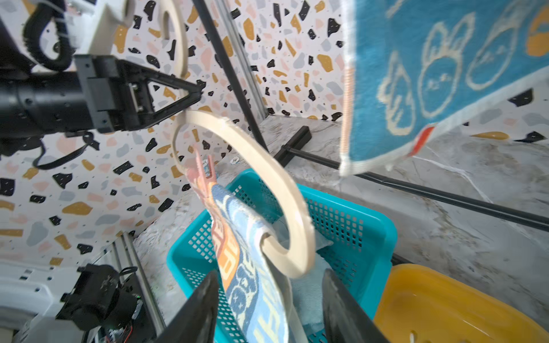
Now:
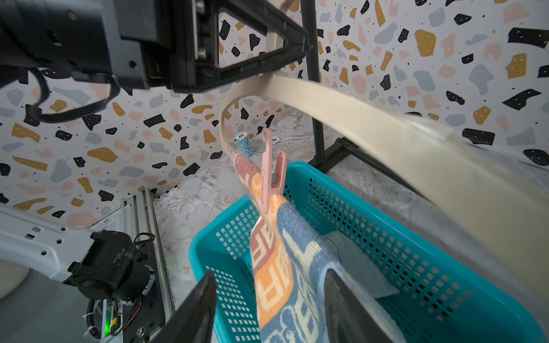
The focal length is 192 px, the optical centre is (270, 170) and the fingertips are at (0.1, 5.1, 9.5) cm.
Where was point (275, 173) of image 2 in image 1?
[210, 170]
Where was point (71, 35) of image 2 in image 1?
[66, 114]
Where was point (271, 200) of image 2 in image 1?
[208, 186]
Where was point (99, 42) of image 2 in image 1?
[82, 112]
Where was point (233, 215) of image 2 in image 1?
[201, 223]
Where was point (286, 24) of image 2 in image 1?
[185, 84]
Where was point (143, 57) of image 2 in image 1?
[110, 117]
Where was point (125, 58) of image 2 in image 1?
[100, 119]
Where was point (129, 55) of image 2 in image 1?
[102, 117]
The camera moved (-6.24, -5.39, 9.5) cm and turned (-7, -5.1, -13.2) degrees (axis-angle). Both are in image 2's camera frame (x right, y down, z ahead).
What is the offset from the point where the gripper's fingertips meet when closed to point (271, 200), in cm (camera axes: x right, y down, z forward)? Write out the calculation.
In image 1: (208, 186)
Lens distortion: small
Without the rotation = (208, 186) rotated by (7, 5.1, 13.2) degrees = (227, 150)
Shift in y = 150 - 200 = -50 px
Pixels from centre = 150 - 170 = -20 px
Depth = (focal length * move down - pixels from centre * move ahead) / shift = (192 * (-5.39) - (-20) * 9.5) / (-50) = (-1034.88 - (-190)) / (-50) = -844.88 / (-50) = 16.9 cm
Right of the camera ≈ 0.1 cm
Down from the camera ≈ 2.4 cm
From the fingertips = (right, down, depth) - fingertips = (0.1, 2.4, 16.9) - (0.1, 5.1, 9.5) = (0.0, -2.7, 7.4) cm
Between the fingers? no
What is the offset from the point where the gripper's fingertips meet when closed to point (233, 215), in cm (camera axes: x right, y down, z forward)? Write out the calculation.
In image 1: (201, 223)
Lens distortion: small
Without the rotation = (201, 223) rotated by (7, 5.1, 13.2) degrees = (214, 183)
Shift in y = 183 - 215 = -32 px
Pixels from centre = 183 - 170 = 13 px
Depth = (focal length * move down - pixels from centre * move ahead) / shift = (192 * (-5.39) - 13 * 9.5) / (-32) = (-1034.88 - 123.5) / (-32) = -1158.38 / (-32) = 36.2 cm
Right of the camera ≈ -7.0 cm
Down from the camera ≈ 8.0 cm
From the fingertips = (right, down, depth) - fingertips = (-7.0, 8.0, 36.2) - (0.1, 5.1, 9.5) = (-7.1, 2.9, 26.7) cm
Between the fingers? no
